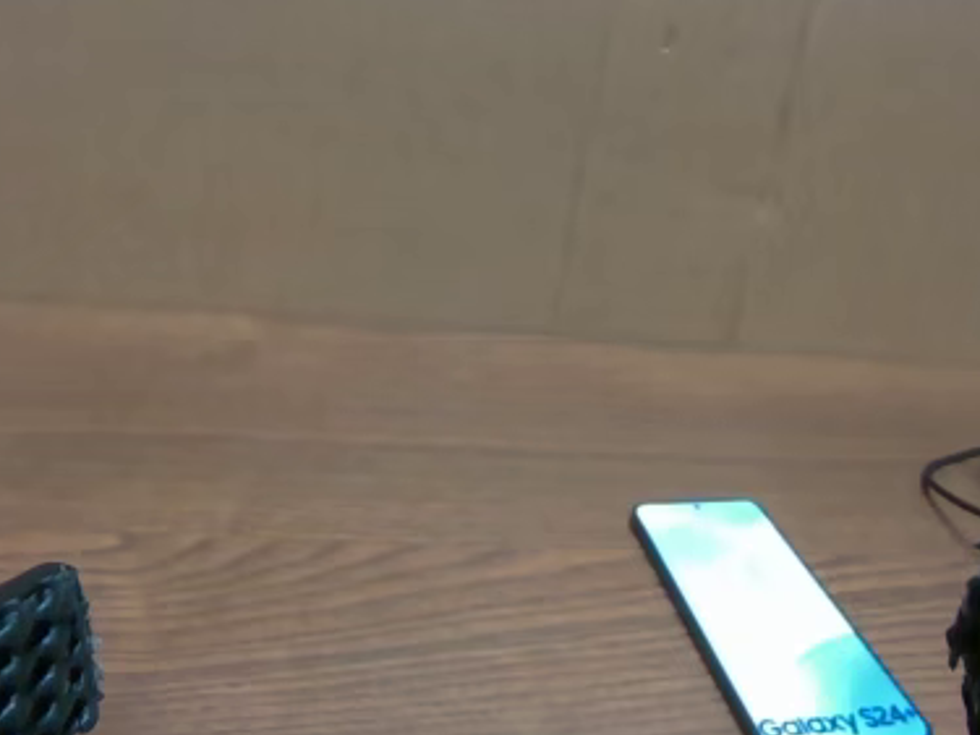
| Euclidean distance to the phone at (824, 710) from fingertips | 305mm |
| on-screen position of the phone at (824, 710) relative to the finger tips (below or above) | below |
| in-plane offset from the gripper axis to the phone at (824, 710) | 130mm right / 221mm down |
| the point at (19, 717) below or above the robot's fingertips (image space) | below |
